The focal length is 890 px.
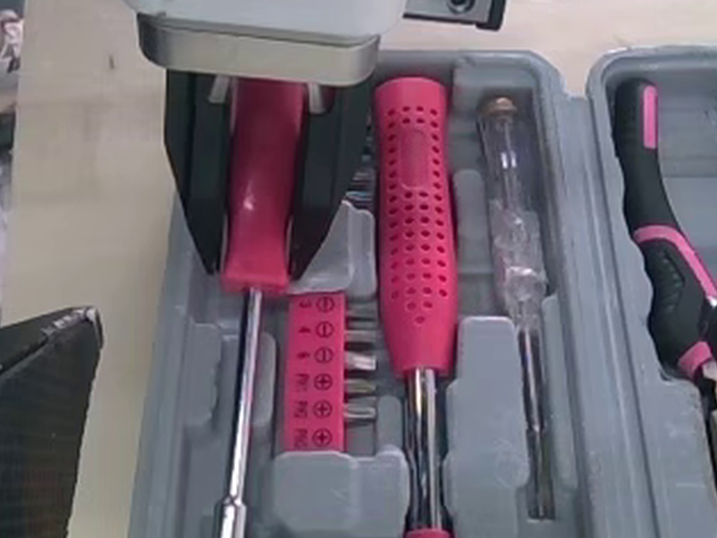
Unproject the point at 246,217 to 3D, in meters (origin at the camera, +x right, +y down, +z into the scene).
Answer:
(-0.030, -0.013, 0.236)

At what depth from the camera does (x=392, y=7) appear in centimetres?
13.8

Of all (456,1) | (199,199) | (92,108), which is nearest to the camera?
(456,1)

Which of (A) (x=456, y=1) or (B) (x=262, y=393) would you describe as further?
(B) (x=262, y=393)

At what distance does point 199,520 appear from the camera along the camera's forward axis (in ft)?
0.738

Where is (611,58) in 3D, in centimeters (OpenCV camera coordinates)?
(7.9, -6.7, 29.0)

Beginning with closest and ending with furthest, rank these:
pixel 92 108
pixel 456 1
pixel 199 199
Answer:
pixel 456 1, pixel 199 199, pixel 92 108

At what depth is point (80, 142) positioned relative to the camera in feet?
0.973

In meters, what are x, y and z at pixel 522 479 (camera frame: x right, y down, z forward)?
(0.040, 0.052, 0.226)

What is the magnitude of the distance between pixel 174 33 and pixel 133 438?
0.437 ft

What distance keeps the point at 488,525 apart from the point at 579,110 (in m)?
0.131

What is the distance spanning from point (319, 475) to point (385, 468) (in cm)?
1.7

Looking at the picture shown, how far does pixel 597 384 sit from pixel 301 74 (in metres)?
0.126

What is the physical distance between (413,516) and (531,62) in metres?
0.145

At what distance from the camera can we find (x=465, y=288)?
0.258m

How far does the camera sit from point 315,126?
218 mm

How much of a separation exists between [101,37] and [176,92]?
4.84 inches

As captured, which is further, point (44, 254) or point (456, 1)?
point (44, 254)

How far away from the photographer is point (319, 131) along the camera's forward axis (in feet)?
0.717

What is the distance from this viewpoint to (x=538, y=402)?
0.237 meters

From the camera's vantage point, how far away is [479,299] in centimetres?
25.6

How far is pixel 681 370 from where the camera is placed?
24.2 centimetres
